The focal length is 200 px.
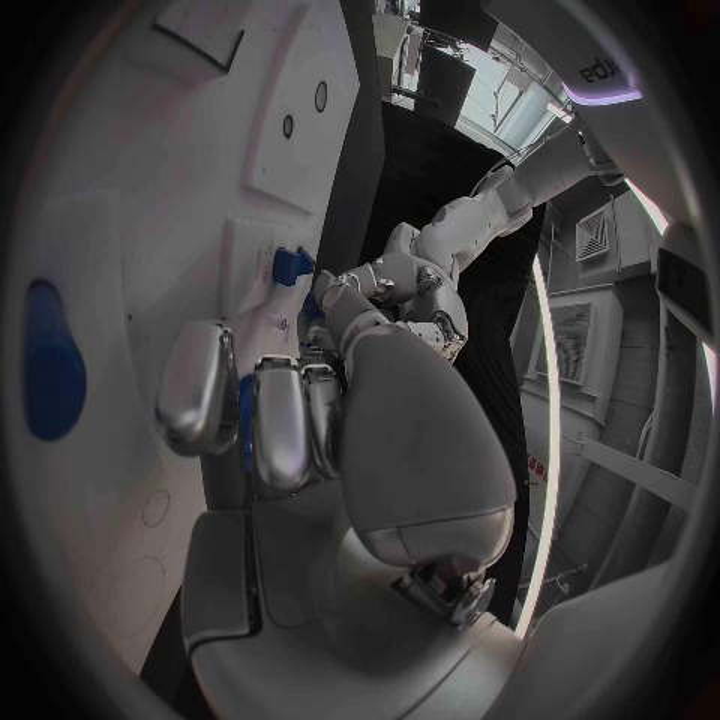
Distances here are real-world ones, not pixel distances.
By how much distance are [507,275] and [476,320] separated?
38.5 cm

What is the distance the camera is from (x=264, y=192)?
0.348 ft

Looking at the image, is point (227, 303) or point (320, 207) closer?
point (227, 303)

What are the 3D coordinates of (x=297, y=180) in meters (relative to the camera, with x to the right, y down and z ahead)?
(-0.046, -0.116, 0.135)

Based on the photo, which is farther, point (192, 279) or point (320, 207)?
point (320, 207)

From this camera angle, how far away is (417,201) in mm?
1046

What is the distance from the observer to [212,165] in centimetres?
6.6

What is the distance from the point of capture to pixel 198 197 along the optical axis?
0.067 m

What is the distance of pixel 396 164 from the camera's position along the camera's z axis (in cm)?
100.3

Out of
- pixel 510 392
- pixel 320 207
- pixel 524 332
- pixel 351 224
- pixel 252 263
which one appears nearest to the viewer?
pixel 252 263

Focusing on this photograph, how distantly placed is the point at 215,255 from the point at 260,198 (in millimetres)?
46

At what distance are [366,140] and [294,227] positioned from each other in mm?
264

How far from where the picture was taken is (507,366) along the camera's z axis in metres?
1.031

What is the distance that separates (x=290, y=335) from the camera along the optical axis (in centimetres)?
23.9

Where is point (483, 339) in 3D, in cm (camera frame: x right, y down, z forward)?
(76.0, -9.2, 104.2)

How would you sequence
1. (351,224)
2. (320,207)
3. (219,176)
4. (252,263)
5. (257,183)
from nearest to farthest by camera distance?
1. (219,176)
2. (257,183)
3. (252,263)
4. (320,207)
5. (351,224)

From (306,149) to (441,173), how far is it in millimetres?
1306

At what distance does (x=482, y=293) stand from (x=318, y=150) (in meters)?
1.304

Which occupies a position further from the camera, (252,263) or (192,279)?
(252,263)

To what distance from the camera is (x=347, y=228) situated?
1.194 feet

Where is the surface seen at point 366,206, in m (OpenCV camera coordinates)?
(0.032, -0.325, 0.476)

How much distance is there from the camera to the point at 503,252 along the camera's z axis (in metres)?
1.042

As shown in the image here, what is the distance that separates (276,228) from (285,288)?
0.056 meters
